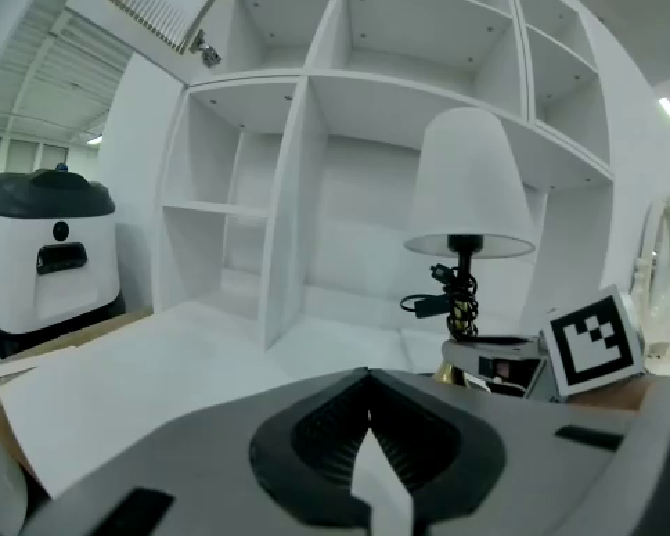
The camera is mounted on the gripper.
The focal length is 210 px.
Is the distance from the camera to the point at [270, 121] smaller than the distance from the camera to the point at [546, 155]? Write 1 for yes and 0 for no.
0
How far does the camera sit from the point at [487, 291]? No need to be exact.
around 52 cm
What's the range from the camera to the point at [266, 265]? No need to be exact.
around 35 cm
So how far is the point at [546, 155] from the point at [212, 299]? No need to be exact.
around 89 cm
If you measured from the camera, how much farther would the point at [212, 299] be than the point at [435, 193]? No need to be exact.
around 36 cm
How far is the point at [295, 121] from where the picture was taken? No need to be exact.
around 30 cm
